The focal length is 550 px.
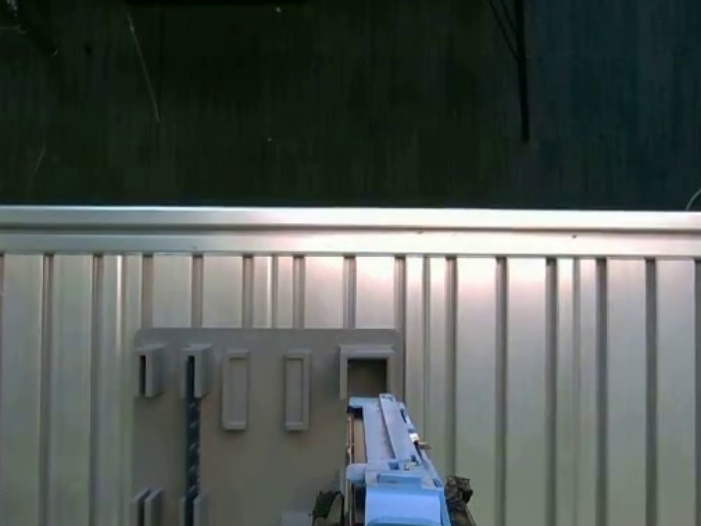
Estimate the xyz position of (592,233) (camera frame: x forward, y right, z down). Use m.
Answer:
(0.431, 0.191, -0.023)

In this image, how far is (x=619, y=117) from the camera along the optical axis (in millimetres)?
1280

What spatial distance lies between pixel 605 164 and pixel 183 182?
97.6 cm

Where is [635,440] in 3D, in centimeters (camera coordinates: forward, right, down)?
(41.9, 22.3, 13.9)

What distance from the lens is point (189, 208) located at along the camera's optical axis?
432mm

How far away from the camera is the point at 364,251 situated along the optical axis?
0.430 metres

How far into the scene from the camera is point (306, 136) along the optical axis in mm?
1273

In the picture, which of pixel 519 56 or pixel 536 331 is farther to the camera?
pixel 519 56

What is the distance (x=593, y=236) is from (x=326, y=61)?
0.993 m

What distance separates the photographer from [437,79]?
1.281 meters

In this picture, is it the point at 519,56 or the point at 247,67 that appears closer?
the point at 519,56

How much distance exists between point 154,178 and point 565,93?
97.1cm

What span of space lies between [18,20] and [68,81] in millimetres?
156

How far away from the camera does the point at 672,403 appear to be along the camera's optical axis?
421mm

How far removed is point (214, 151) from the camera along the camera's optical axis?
1.274 meters

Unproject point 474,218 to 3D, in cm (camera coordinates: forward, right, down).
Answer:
(43.1, 9.7, -3.4)

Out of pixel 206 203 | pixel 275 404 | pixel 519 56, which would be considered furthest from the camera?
pixel 206 203

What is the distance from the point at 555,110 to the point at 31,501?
4.098 feet

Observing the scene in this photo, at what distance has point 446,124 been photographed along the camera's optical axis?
1274 mm

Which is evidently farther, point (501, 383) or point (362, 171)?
point (362, 171)

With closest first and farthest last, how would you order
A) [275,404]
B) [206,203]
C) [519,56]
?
[275,404] < [519,56] < [206,203]

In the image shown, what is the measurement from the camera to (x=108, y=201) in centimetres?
127.0

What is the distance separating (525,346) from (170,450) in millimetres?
285
